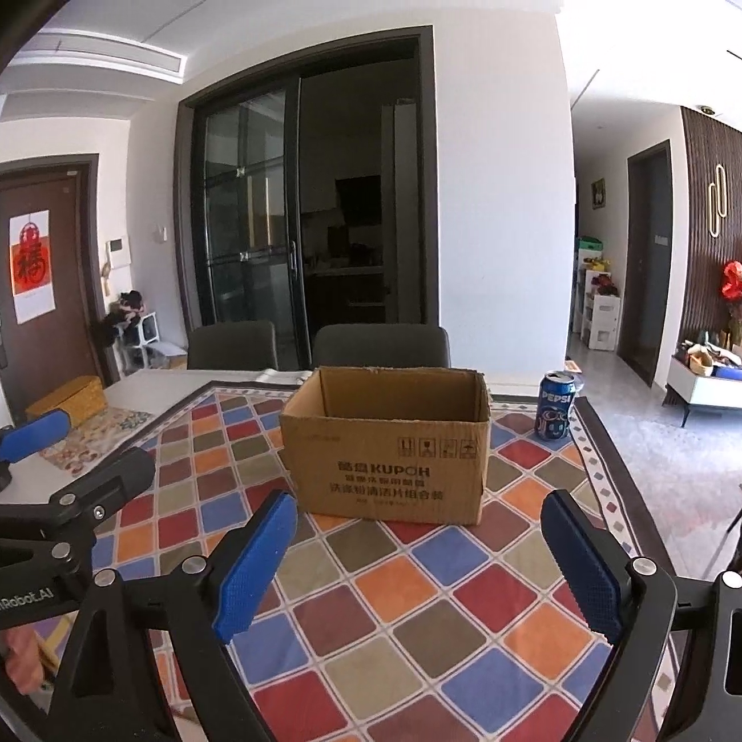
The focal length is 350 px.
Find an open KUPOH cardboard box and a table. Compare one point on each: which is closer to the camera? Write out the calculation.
Open KUPOH cardboard box: at (386, 451), depth ≈ 36.7 cm
Table: at (146, 394), depth ≈ 80.0 cm
Compare the depths: 36.7 < 80.0
Closer to the camera: open KUPOH cardboard box
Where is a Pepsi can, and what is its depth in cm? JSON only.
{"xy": [555, 406], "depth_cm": 54.5}
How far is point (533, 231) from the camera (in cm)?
132.7
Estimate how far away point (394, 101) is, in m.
1.349
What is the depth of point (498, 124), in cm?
114.4
